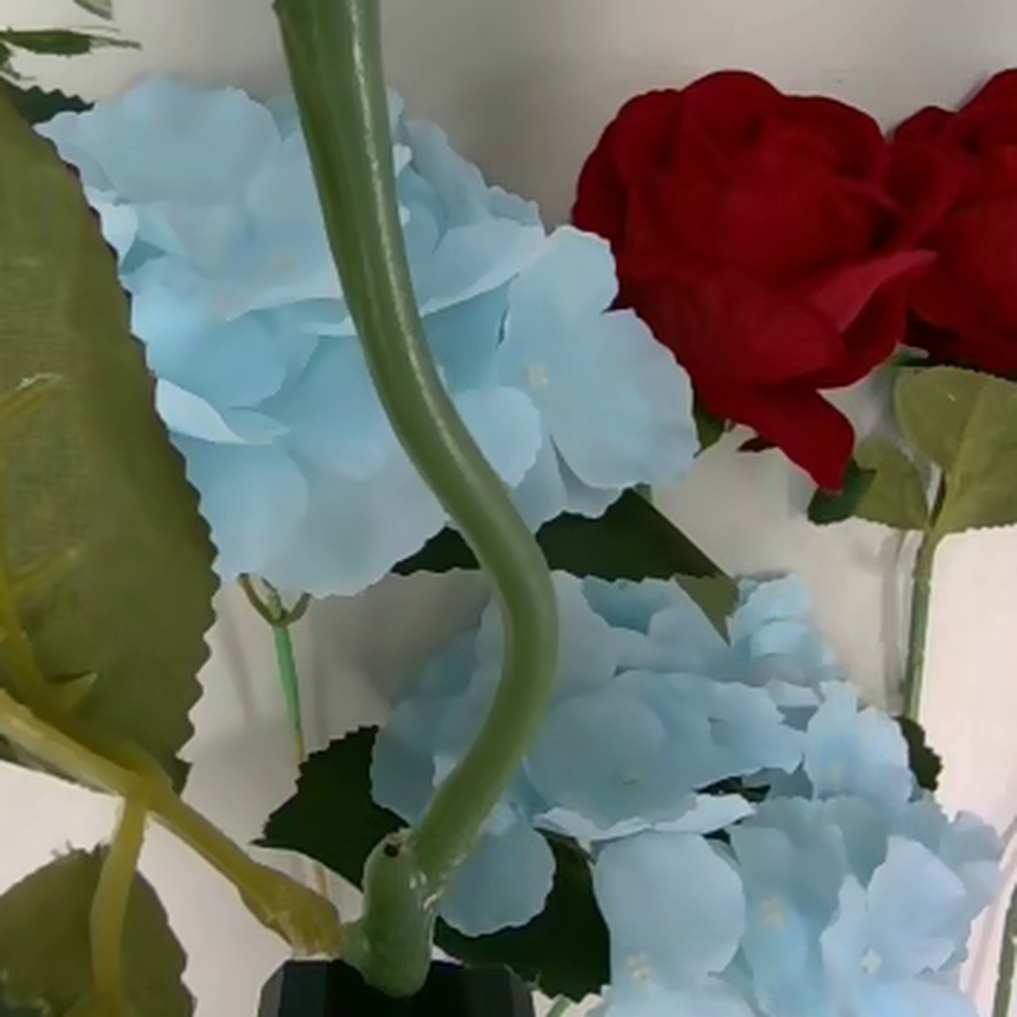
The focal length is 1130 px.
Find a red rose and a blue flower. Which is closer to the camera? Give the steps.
Red rose: pixel (774, 253), depth ≈ 22.9 cm
Blue flower: pixel (540, 350), depth ≈ 20.1 cm
Comparison: 20.1 < 22.9
Answer: blue flower
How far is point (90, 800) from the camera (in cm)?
28.9
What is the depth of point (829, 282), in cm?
23.1
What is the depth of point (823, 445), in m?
0.26
